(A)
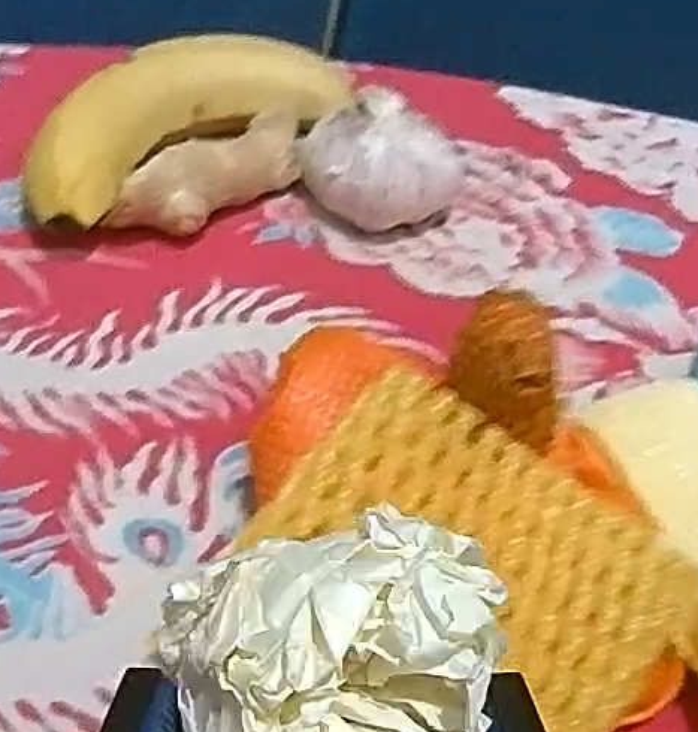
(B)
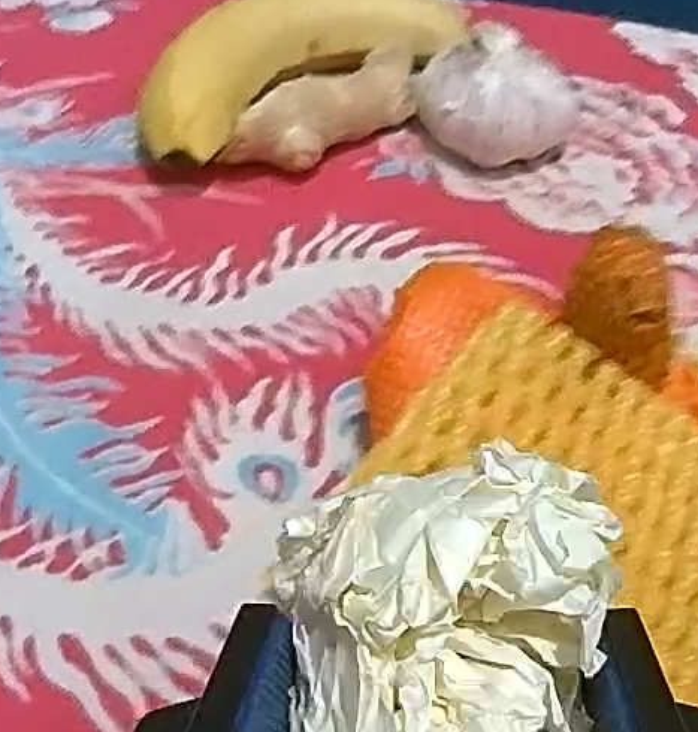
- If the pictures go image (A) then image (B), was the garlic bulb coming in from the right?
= no
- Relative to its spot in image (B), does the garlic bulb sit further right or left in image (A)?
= left
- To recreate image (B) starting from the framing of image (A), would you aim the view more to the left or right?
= left
